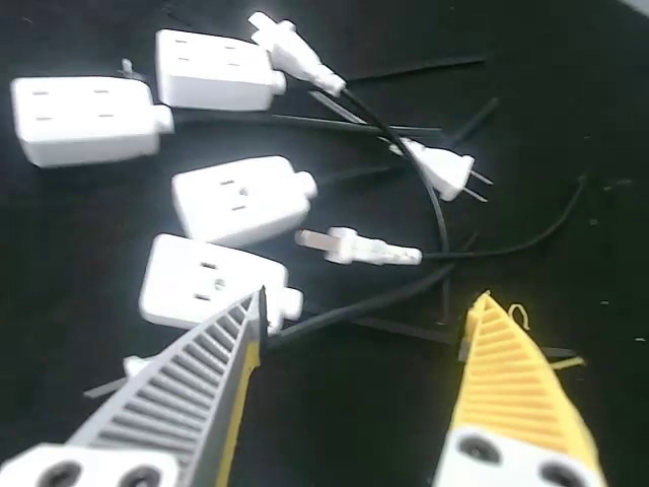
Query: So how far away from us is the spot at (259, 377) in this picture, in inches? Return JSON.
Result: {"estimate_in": 7.0}
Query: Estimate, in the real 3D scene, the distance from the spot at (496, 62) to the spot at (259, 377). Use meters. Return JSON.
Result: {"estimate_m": 0.228}
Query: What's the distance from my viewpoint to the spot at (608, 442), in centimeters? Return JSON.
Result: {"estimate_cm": 19.8}
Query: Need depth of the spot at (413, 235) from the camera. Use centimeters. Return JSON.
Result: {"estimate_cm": 21.7}
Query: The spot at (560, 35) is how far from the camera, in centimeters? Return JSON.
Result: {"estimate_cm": 30.2}
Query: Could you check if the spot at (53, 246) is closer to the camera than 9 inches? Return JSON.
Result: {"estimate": true}
